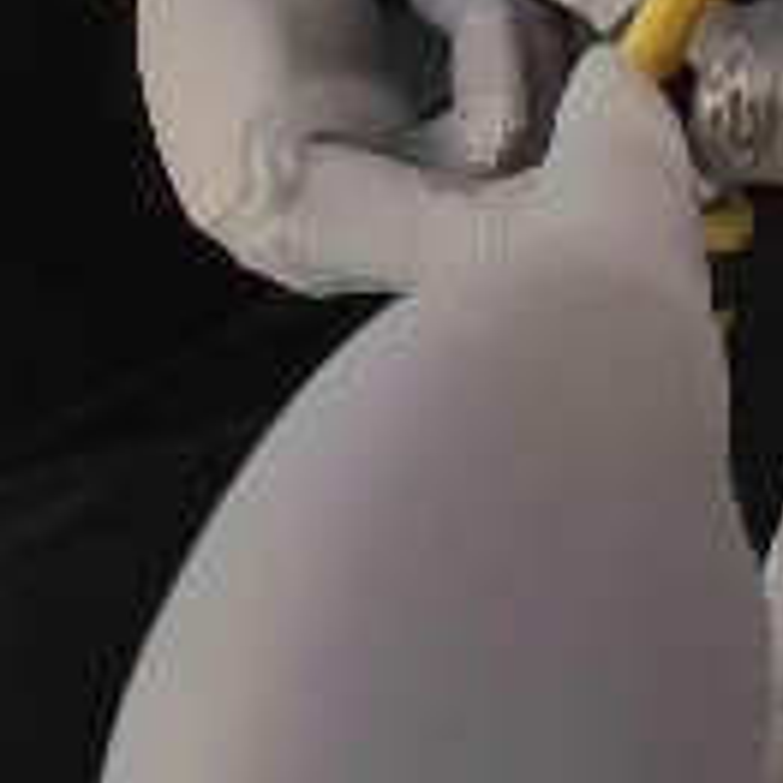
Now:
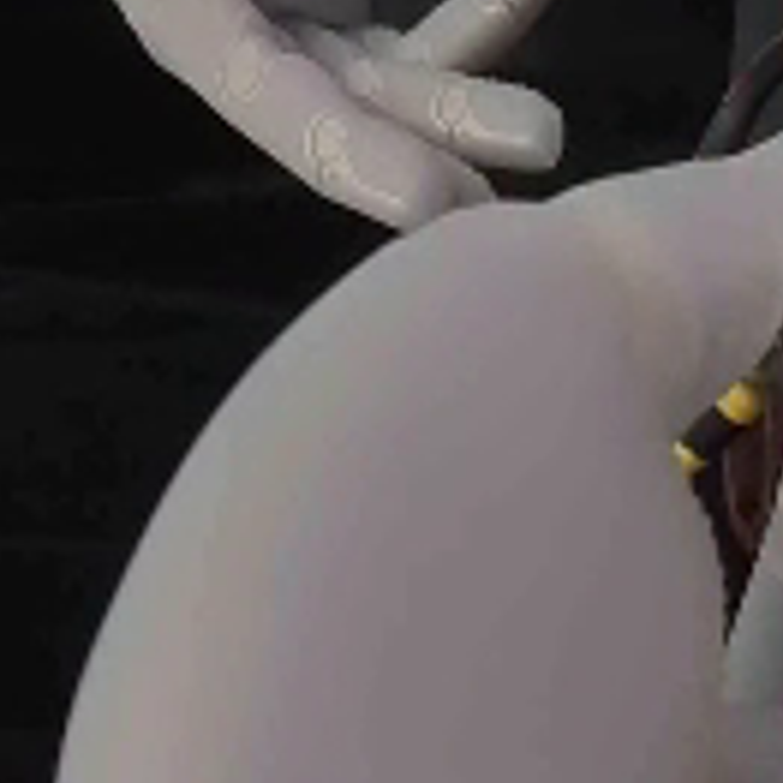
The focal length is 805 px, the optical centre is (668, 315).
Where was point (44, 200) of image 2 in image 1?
[128, 380]
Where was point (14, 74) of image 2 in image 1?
[69, 274]
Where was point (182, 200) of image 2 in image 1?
[258, 327]
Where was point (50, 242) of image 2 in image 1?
[143, 417]
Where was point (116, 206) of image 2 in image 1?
[197, 358]
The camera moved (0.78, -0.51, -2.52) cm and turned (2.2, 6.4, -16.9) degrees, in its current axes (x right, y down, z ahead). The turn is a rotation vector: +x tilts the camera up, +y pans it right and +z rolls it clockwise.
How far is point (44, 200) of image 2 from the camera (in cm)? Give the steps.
Same point in image 1: (128, 380)
Lens distortion: too large to triangulate
Depth ~ 125.0 cm
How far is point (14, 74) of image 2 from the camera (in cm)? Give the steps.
Same point in image 1: (69, 274)
Lens distortion: too large to triangulate
Depth ~ 111.4 cm
